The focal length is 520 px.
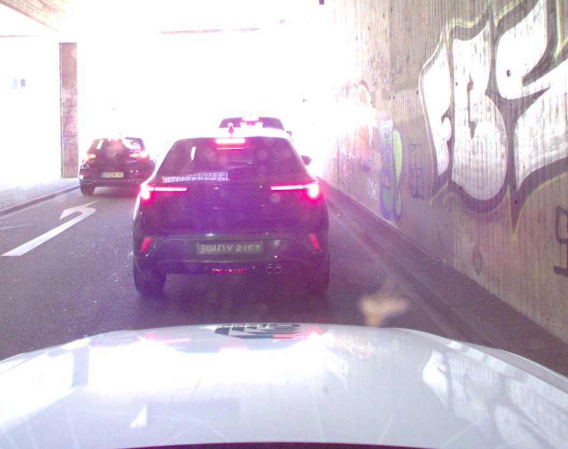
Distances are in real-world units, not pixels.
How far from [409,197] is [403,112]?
3.54 feet

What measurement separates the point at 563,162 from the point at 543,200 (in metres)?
0.38

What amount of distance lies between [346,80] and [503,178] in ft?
22.2

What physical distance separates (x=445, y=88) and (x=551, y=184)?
1987mm

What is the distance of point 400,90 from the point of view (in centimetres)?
690

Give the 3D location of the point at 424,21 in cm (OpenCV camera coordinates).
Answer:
(159, -228, 572)

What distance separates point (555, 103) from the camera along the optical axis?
139 inches

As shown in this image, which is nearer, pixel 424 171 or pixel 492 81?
pixel 492 81

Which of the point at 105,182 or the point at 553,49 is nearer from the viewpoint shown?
the point at 553,49

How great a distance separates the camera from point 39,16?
11708mm

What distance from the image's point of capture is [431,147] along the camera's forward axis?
232 inches

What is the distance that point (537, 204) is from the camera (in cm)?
389

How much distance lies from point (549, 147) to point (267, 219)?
7.18 feet

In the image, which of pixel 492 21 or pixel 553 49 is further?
pixel 492 21

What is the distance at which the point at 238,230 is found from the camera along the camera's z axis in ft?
14.5

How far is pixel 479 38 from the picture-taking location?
14.6 ft

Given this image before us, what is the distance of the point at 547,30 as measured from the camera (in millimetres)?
3465

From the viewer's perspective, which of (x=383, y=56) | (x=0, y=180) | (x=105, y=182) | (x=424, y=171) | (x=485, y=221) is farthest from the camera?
(x=0, y=180)

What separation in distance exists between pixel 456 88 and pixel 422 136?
114cm

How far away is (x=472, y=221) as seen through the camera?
4978 millimetres

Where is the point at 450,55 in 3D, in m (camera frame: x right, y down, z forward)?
(1.66, -1.68, 5.14)

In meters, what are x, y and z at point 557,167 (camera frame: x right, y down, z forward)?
(1.80, -0.40, 3.58)

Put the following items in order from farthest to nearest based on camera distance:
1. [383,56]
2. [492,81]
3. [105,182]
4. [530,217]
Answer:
1. [105,182]
2. [383,56]
3. [492,81]
4. [530,217]
